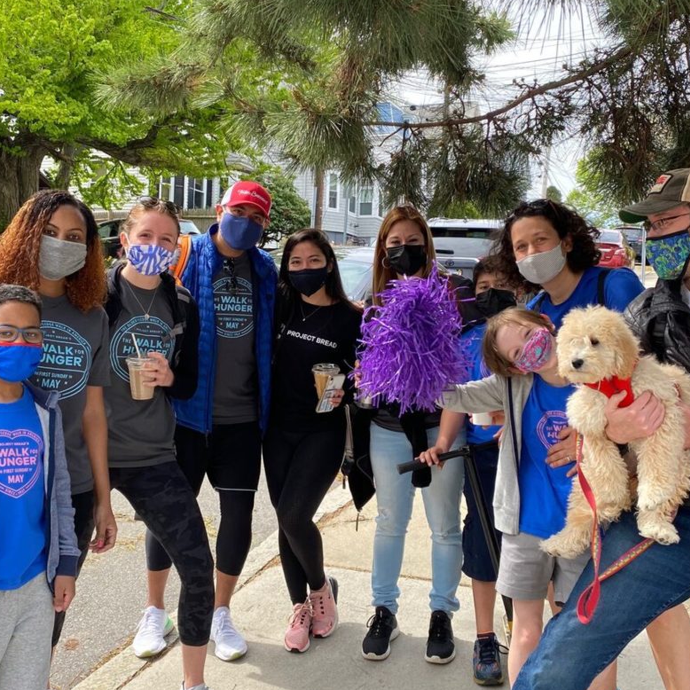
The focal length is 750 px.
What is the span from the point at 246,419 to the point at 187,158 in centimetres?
1469

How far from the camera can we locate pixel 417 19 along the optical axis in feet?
9.54

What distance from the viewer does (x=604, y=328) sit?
206 centimetres

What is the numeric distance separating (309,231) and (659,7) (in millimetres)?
1749

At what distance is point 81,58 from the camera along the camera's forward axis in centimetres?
1429

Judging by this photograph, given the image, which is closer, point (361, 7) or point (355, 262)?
point (361, 7)

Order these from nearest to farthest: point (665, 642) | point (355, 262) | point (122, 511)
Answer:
point (665, 642)
point (122, 511)
point (355, 262)

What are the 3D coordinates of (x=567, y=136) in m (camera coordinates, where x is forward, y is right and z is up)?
(4.24, 1.27, 1.20)

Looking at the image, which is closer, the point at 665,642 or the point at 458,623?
the point at 665,642

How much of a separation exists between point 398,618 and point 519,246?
1.97m

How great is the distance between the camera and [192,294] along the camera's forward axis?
3.38 m

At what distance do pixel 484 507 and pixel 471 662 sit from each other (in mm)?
693

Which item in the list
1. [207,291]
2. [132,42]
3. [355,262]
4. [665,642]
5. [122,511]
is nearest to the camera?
[665,642]

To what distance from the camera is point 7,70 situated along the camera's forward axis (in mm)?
13397

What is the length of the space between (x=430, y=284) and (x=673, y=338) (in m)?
0.95

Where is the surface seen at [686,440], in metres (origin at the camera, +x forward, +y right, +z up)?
(2.07, 0.93, -0.26)

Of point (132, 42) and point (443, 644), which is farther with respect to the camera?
point (132, 42)

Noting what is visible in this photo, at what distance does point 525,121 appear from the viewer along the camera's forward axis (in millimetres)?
4224

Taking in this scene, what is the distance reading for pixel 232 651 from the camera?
3361mm

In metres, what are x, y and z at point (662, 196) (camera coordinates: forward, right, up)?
(2.29, 0.98, 0.46)

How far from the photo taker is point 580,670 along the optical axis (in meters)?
2.16

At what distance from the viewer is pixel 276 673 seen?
328 cm

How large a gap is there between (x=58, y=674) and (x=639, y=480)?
266cm
